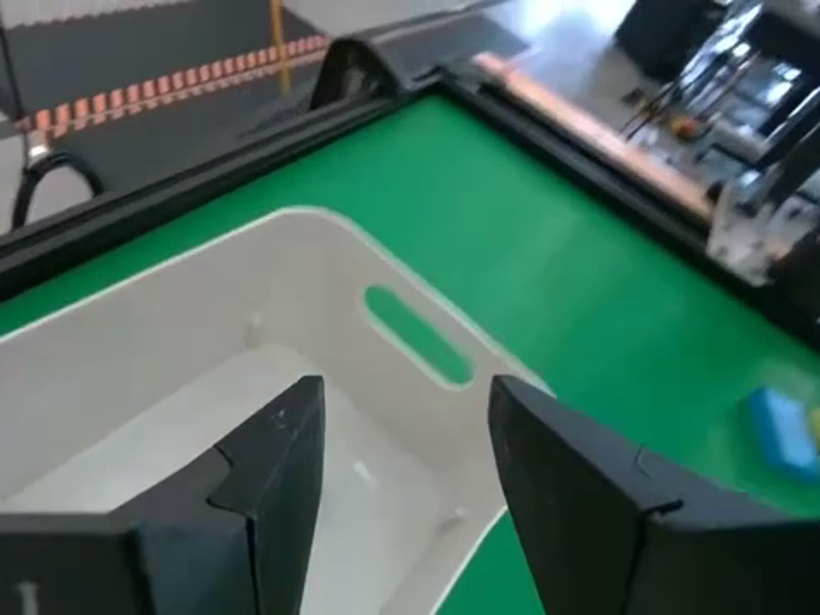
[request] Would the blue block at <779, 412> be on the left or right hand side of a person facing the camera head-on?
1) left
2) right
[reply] 1
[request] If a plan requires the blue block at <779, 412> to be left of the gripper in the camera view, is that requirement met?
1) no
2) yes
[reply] 1
